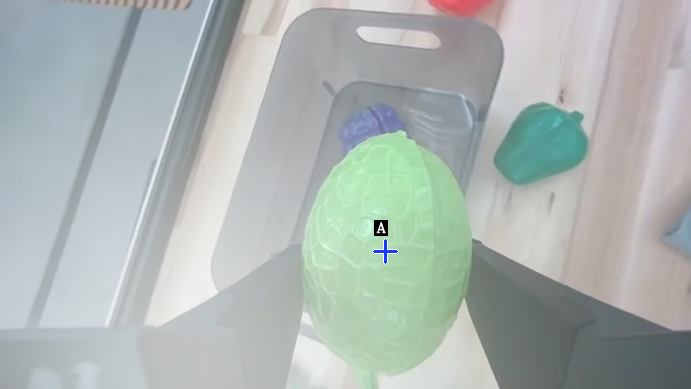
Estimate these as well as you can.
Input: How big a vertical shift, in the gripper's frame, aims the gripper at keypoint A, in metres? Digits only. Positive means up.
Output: 0.016
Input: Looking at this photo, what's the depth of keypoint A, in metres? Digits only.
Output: 0.081
